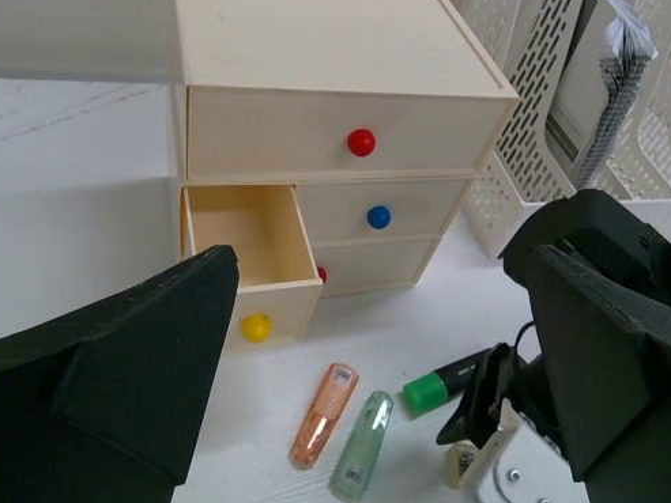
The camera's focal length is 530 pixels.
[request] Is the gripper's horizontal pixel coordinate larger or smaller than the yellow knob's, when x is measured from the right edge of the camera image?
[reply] Smaller.
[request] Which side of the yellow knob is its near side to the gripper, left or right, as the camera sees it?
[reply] Right.
